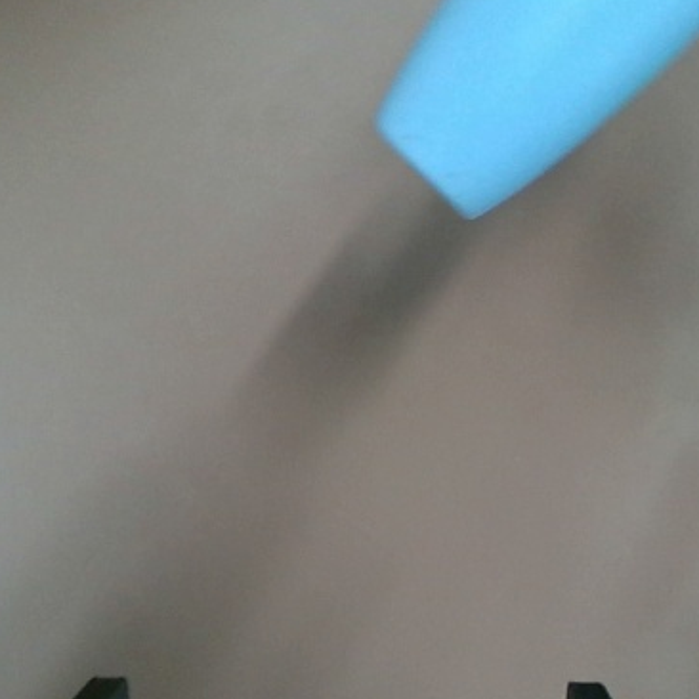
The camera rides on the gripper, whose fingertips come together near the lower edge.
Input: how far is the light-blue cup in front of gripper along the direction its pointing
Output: About 8.4 centimetres.
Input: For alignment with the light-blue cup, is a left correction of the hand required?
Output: Nope.
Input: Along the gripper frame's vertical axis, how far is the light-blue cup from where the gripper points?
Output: 17.5 centimetres up.
